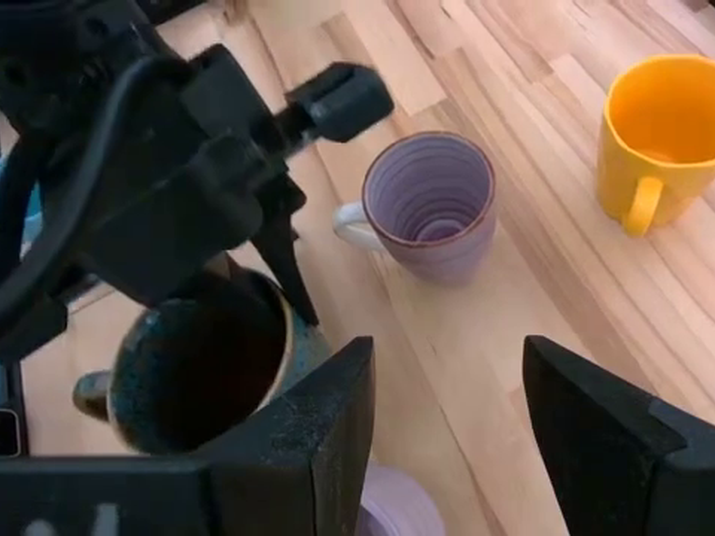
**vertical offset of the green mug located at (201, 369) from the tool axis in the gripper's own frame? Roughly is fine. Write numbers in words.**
Down by ninety-two millimetres.

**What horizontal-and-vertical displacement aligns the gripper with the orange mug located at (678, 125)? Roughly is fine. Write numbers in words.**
Right by one hundred eighty-four millimetres / up by thirty-four millimetres.

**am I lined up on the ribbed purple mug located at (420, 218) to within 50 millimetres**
Yes.

